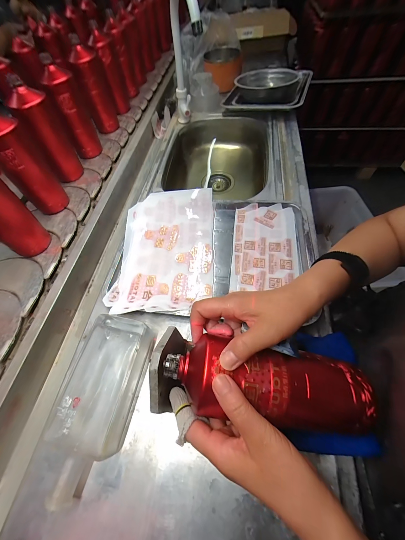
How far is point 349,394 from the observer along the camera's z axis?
0.233m

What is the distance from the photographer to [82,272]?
44.7 cm

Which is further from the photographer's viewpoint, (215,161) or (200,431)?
(215,161)

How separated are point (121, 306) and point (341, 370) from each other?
33.0 cm

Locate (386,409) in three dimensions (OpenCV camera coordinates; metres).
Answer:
(0.179, 0.136, 0.222)

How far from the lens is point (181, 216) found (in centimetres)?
51.5

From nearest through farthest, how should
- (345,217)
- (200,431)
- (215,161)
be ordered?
(200,431) → (215,161) → (345,217)

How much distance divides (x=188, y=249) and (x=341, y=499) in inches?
16.33

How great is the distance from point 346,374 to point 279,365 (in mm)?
78

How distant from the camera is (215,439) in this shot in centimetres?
20.3

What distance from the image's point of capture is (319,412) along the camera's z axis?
8.98 inches

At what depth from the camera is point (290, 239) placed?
45.8cm

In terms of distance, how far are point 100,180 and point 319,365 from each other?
62.0 centimetres

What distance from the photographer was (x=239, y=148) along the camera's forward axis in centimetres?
74.0

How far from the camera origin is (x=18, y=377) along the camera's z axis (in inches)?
12.59

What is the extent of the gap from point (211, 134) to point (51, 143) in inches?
20.51

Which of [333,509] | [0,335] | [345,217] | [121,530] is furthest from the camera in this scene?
[345,217]

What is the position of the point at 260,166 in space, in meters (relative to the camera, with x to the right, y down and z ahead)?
(0.192, -0.348, 0.738)

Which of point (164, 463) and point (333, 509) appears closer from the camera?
point (333, 509)

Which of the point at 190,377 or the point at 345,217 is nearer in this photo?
the point at 190,377

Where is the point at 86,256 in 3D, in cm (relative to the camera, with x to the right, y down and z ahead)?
(-24.8, -2.9, 45.4)

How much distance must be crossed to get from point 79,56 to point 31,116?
0.265 m

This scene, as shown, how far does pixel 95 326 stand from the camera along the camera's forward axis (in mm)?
348
